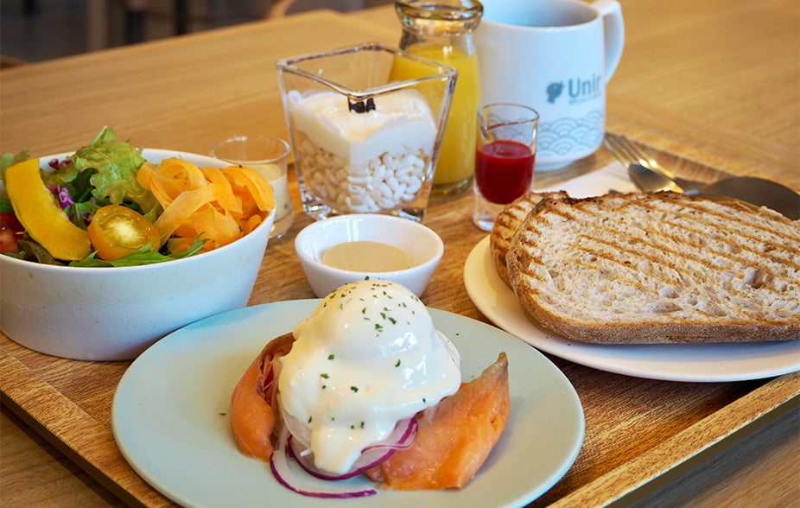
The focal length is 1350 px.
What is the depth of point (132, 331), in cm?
56.8
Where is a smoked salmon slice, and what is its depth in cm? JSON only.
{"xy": [452, 435], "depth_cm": 51.3}
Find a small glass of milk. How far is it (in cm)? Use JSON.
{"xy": [265, 165], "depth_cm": 67.4}
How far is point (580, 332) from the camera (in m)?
0.575
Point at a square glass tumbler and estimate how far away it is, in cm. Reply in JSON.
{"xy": [365, 130], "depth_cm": 66.5}
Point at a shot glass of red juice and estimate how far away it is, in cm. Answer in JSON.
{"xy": [503, 158], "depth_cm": 69.5}
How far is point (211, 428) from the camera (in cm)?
52.6
